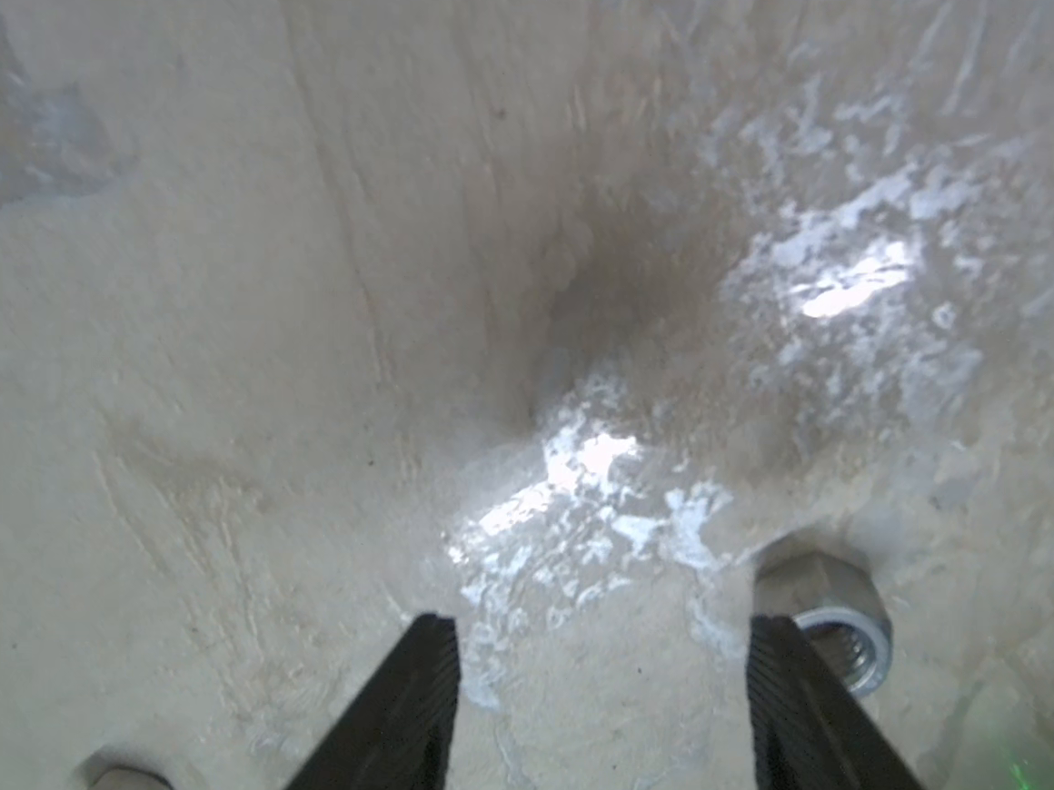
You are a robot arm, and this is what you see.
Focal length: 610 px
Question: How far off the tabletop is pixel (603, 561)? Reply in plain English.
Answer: Its height is 0.000 metres.

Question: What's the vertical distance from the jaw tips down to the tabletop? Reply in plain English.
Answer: I'd estimate 0.031 metres.

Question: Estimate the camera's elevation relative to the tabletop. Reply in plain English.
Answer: It's 0.104 metres up.

